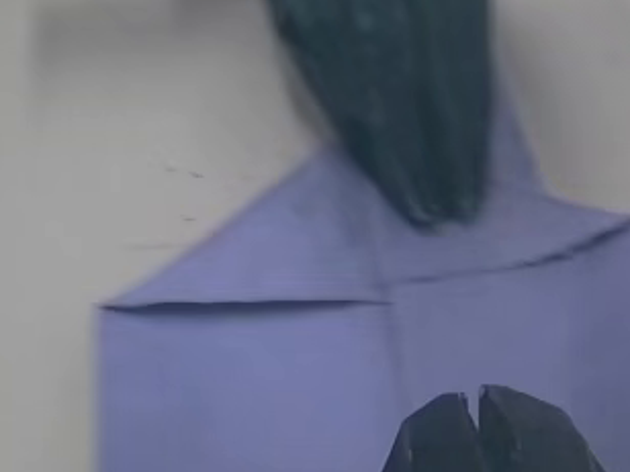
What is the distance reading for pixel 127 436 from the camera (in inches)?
4.11

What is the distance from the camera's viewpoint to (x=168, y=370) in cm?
11.1

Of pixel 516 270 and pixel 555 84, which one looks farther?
pixel 555 84

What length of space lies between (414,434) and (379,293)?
40 millimetres

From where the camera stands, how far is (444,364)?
0.365ft

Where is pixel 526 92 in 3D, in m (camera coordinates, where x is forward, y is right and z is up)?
(0.157, 0.042, 0.028)

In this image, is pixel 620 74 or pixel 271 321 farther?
pixel 620 74

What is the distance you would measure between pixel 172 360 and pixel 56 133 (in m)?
0.053

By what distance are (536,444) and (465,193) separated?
0.188ft

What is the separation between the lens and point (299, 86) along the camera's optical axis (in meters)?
0.155

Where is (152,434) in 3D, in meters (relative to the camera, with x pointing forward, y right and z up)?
(0.104, -0.021, -0.026)

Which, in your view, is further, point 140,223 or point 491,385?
point 140,223

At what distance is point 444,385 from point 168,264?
46 millimetres

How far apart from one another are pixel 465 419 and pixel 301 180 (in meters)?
0.060

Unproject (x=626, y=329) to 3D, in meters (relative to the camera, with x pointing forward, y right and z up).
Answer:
(0.114, 0.047, -0.014)

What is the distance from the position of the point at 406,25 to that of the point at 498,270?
39mm

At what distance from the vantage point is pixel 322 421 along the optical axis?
0.106 metres

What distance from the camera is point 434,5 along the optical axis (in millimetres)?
120

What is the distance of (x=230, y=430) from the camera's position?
105 millimetres

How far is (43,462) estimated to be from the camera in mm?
103

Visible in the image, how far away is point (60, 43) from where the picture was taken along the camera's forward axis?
162mm
